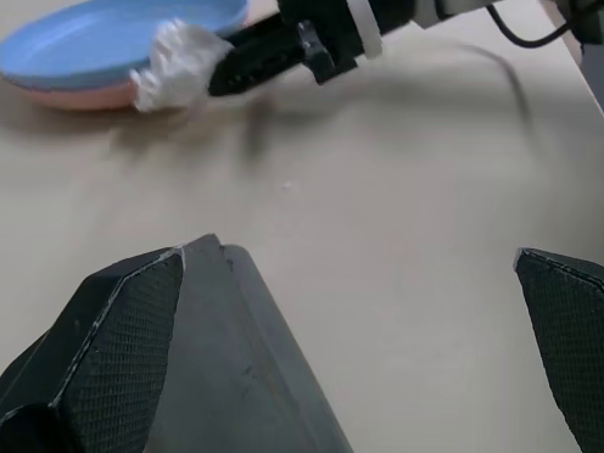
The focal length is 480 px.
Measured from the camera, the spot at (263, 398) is 0.154 m away.
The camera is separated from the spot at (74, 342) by 0.064 m.
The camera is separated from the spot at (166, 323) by 0.091 m.
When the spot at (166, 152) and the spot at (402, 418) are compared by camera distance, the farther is the spot at (166, 152).
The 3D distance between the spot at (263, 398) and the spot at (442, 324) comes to 0.089 m.
